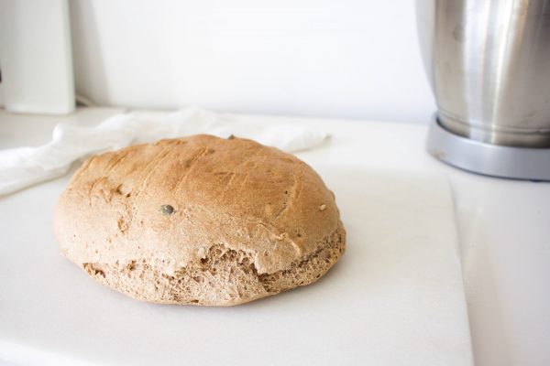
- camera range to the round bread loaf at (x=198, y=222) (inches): 23.1
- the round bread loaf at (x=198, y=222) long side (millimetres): 230
